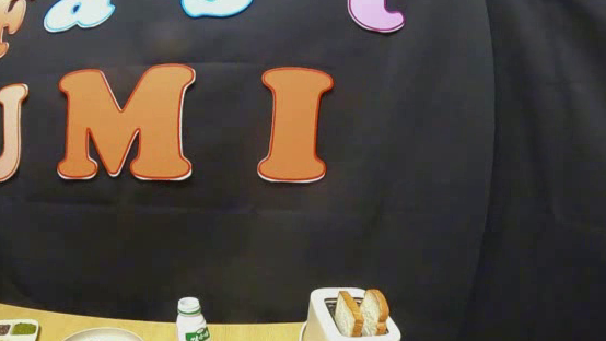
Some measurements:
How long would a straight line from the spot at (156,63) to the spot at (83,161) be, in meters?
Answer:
About 0.317 meters apart.
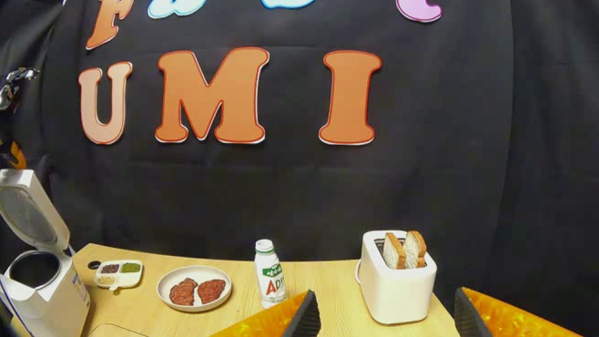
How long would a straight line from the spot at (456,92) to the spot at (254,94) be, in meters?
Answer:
About 0.628 meters apart.
